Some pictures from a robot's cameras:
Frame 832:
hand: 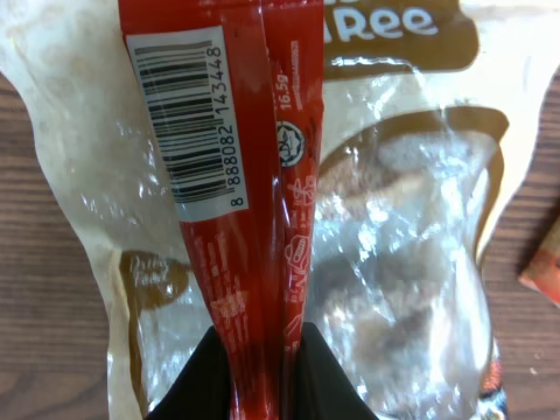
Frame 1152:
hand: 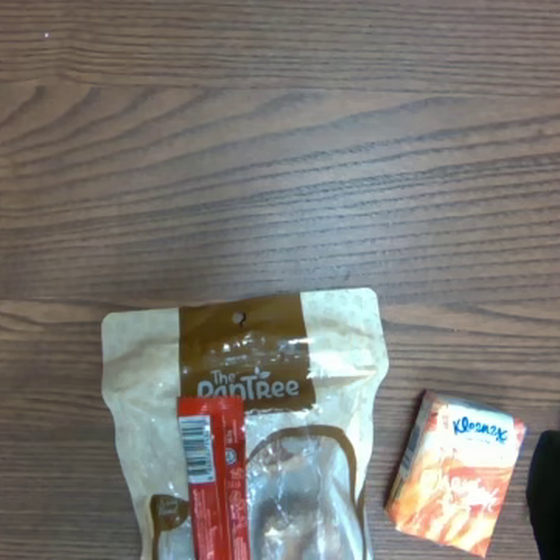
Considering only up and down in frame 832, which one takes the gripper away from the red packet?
Down
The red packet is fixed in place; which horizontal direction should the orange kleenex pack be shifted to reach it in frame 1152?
Left
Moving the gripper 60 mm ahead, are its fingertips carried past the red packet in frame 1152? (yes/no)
No
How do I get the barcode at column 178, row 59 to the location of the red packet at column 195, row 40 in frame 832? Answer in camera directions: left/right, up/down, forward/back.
3 mm to the right, 3 mm up and 1 mm back
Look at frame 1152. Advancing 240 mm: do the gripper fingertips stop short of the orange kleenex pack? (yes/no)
No
